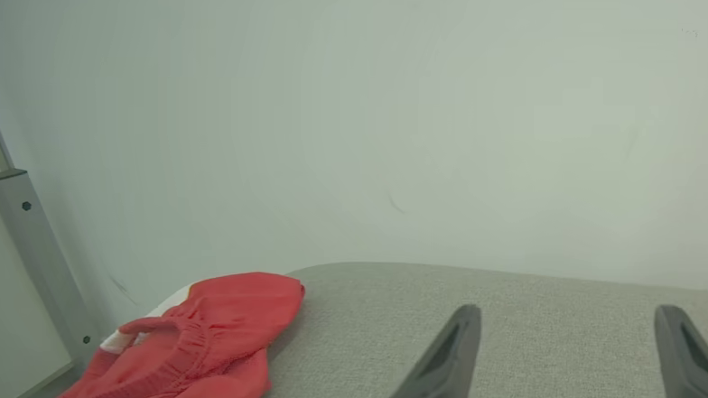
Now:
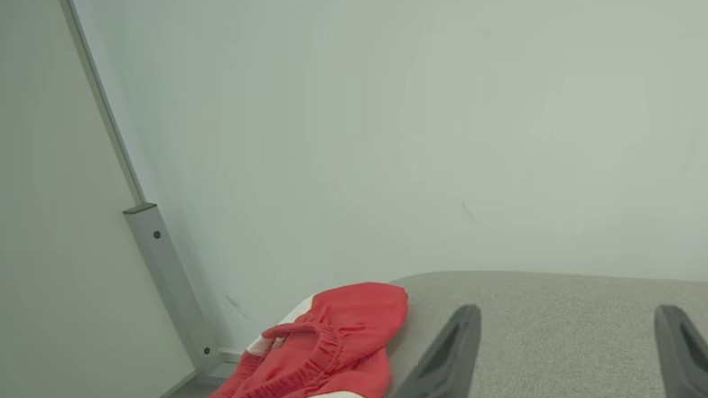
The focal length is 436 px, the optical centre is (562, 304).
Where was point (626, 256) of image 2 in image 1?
[558, 255]
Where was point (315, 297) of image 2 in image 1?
[193, 286]
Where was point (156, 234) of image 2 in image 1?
[26, 205]
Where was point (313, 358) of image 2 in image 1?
[171, 360]
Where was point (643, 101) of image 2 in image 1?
[579, 95]
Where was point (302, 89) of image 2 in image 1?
[204, 50]
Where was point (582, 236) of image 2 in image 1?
[513, 231]
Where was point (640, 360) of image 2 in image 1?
[556, 367]
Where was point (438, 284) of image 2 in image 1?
[346, 276]
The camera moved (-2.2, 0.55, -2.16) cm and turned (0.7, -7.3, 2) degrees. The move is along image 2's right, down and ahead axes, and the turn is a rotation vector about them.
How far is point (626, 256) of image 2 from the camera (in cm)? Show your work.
In image 1: (558, 255)
Lens distortion: small
Corrected for the turn = (558, 255) rotated by (-0.7, 7.3, -2) degrees = (612, 259)
Parallax in x = 612 − 626 = -14 px
Pixels from centre = 612 − 562 = 50 px
Depth = (focal length × move right − pixels from centre × move ahead) / parallax = (436 × (-2.2) − 50 × (-2.16)) / (-14) = (-959.2 − (-108)) / (-14) = -851.2 / (-14) = 60.8 cm
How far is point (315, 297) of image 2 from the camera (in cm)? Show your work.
In image 1: (193, 286)
Lens distortion: too large to triangulate
Depth ≈ 37.3 cm
